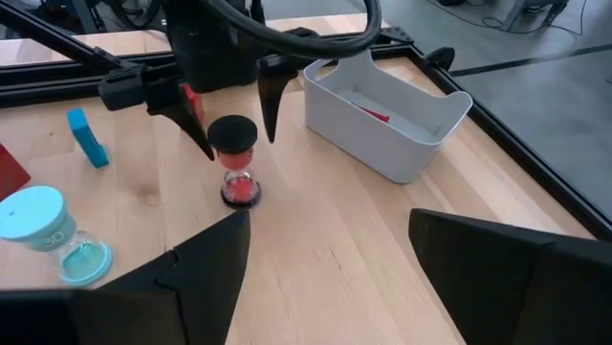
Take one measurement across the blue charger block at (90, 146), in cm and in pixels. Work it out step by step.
Actual span ≈ 7.1 cm
Edge pixels: (71, 110), (102, 167)
Span in the image = sqrt((102 - 71)^2 + (167 - 110)^2) = 65 px
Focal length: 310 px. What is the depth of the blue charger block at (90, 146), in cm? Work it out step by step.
Depth = focal length * actual span / span in the image = 310 * 7.1 / 65 = 33.9 cm
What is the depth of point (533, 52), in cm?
261.2
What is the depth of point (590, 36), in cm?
287.7
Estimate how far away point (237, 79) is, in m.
0.224
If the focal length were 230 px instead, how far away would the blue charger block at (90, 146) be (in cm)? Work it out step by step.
Depth = focal length * actual span / span in the image = 230 * 7.1 / 65 = 25.1 cm
